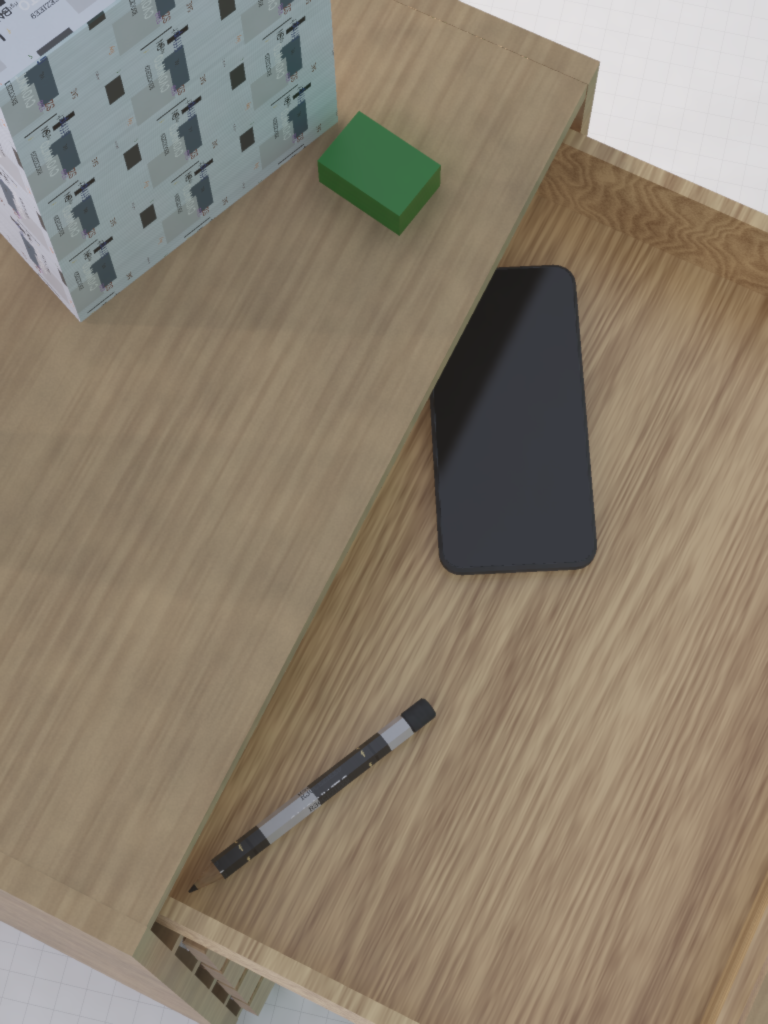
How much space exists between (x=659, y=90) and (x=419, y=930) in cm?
76.0

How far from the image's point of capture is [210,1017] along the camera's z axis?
1.173 metres

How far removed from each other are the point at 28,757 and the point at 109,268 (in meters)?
0.207

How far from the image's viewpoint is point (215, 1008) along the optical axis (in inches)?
46.30

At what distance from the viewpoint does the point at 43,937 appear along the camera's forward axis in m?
1.207

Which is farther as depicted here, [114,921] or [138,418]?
[138,418]

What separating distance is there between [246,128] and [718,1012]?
41.2 cm

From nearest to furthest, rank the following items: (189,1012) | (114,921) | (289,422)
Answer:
1. (114,921)
2. (289,422)
3. (189,1012)

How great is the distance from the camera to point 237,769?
0.958 meters

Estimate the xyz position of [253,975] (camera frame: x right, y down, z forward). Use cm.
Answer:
(-7.1, 25.4, 117.2)

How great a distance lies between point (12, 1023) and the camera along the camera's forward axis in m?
1.311

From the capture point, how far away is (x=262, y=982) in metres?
1.232

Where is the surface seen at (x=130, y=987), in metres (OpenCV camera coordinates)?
(-0.155, 0.290, 1.305)

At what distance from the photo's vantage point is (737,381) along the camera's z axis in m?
1.012

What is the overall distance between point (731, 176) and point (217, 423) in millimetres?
677

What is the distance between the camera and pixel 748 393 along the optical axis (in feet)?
3.313
